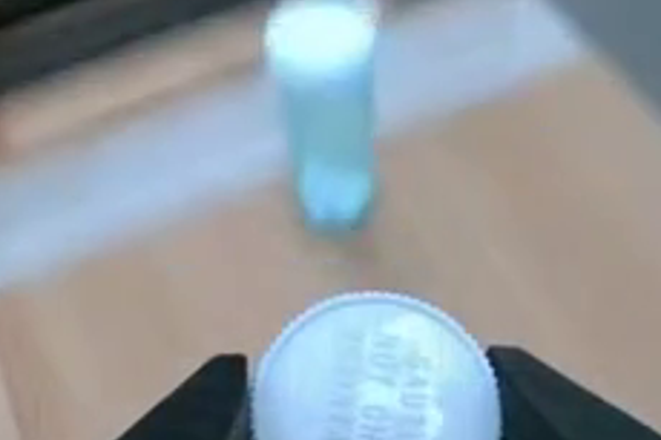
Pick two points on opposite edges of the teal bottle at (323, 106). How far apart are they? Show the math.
Actual span: about 2.3 cm
Edges: (280, 105), (375, 108)
Span in the image = sqrt((375 - 280)^2 + (108 - 105)^2) = 95 px
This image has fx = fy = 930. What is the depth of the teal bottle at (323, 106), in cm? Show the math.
Distance from the camera = focal length * actual span / span in the image = 930 * 2.3 / 95 = 22.5 cm
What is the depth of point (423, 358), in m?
0.096
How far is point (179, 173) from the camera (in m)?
0.276
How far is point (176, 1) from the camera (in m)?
0.548
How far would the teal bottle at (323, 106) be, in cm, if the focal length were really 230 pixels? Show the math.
Distance from the camera = focal length * actual span / span in the image = 230 * 2.3 / 95 = 5.6 cm
